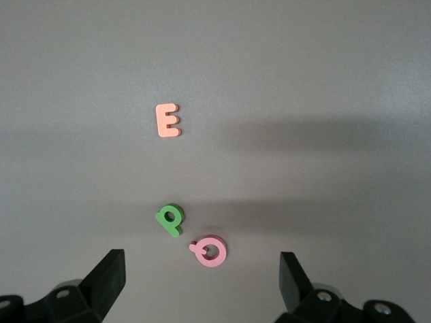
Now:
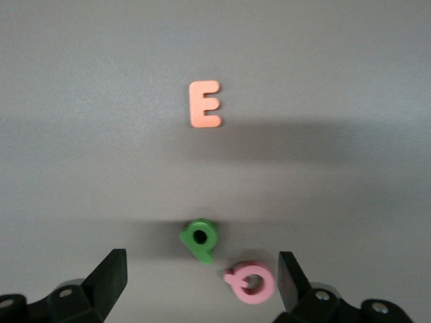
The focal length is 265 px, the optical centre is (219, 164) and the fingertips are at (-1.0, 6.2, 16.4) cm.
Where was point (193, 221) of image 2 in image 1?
[164, 205]
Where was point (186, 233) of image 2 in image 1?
[159, 213]
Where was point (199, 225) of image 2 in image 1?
[168, 208]
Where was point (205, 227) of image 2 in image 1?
[173, 209]
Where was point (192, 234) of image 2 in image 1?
[163, 215]
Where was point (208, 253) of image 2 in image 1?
[176, 228]
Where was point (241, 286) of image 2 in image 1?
[202, 253]
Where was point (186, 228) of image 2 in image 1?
[160, 210]
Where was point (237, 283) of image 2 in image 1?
[199, 251]
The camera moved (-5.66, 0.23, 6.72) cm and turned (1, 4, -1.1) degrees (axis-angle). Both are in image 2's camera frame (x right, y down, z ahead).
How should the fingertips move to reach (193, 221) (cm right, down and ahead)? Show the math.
Match in image 1: (164, 205)
Lens distortion: small
Without the rotation = (164, 205) rotated by (-1, -4, 1.1) degrees = (143, 209)
Parallax in x = 143 - 193 = -50 px
Pixels from centre = 143 - 219 = -76 px
Depth = (focal length * move right - pixels from centre * move ahead) / parallax = (265 * (-5.66) - (-76) * 6.72) / (-50) = (-1499.9 - (-510.72)) / (-50) = -989.18 / (-50) = 19.8 cm
Right of the camera = (x - centre x) * depth / focal length = (193 - 219) * 19.8 / 265 = -1.9 cm
Down from the camera = (y - centre y) * depth / focal length = (221 - 164) * 19.8 / 265 = 4.3 cm
Offset = (right, down, depth) - fingertips = (-1.9, 4.3, 19.8) - (-1.0, 6.2, 16.4) = (-0.9, -1.9, 3.4) cm
Between the fingers? no
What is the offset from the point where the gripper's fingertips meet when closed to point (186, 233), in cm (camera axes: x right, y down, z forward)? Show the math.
Match in image 1: (159, 213)
Lens distortion: small
Without the rotation = (159, 213) rotated by (-1, -4, 1.1) degrees = (138, 217)
Parallax in x = 138 - 186 = -48 px
Pixels from centre = 138 - 219 = -81 px
Depth = (focal length * move right - pixels from centre * move ahead) / parallax = (265 * (-5.66) - (-81) * 6.72) / (-48) = (-1499.9 - (-544.32)) / (-48) = -955.58 / (-48) = 19.9 cm
Right of the camera = (x - centre x) * depth / focal length = (186 - 219) * 19.9 / 265 = -2.5 cm
Down from the camera = (y - centre y) * depth / focal length = (233 - 164) * 19.9 / 265 = 5.2 cm
Offset = (right, down, depth) - fingertips = (-2.5, 5.2, 19.9) - (-1.0, 6.2, 16.4) = (-1.5, -1.0, 3.5) cm
Between the fingers? no
